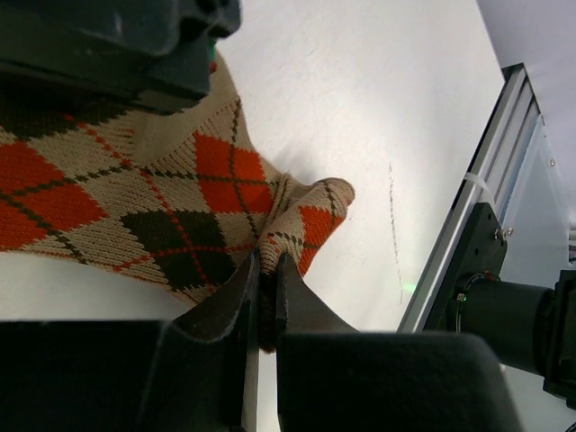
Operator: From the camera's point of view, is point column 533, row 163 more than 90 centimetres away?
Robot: No
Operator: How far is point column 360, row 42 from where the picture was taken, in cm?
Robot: Its depth is about 22.4 centimetres.
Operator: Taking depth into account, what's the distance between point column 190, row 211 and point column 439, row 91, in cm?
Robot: Somewhere around 24.1 centimetres.
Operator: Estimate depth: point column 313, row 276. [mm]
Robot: That's 200 millimetres.
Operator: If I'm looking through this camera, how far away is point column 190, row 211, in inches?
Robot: 5.7 inches from the camera.
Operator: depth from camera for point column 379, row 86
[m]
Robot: Somewhere near 0.237 metres.
